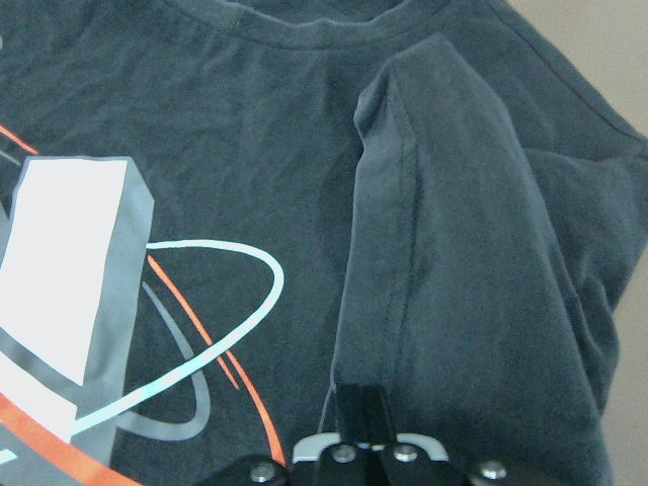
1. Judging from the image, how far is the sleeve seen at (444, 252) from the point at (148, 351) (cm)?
11cm
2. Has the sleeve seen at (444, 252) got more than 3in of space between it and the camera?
Yes
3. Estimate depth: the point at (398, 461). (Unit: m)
0.10m
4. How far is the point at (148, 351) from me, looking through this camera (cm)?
17cm
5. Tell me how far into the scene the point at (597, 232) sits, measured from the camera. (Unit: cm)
21cm
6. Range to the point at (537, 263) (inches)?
6in
